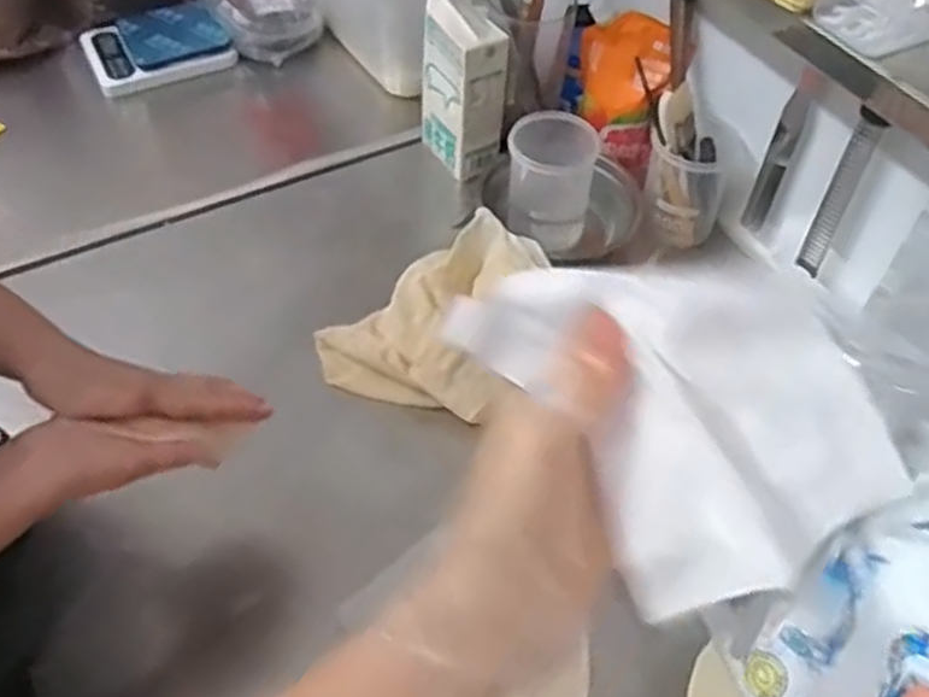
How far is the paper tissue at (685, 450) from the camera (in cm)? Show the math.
Edge pixels: (560, 268), (786, 589)
True size ≈ 15.2 cm
Size in pixels = √((786 - 560)² + (589 - 268)²) = 393 px
Focal length ≈ 880 px
Depth = focal length · true size / size in pixels = 880 · 15.2 / 393 = 34.0 cm
